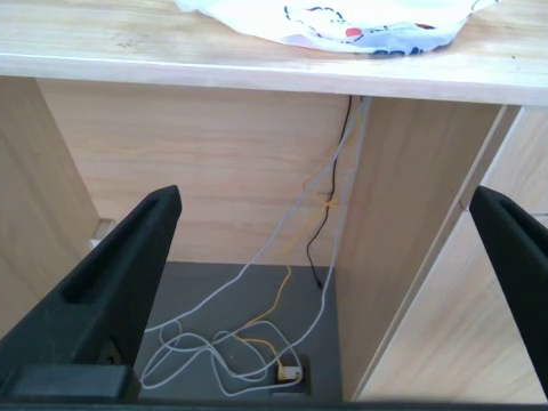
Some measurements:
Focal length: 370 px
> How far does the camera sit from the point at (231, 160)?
99 cm.
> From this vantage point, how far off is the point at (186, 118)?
92 cm.
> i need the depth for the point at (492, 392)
79 cm.
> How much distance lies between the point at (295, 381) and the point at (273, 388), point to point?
6 cm.
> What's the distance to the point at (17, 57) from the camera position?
30 cm.
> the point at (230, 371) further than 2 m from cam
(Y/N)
N.
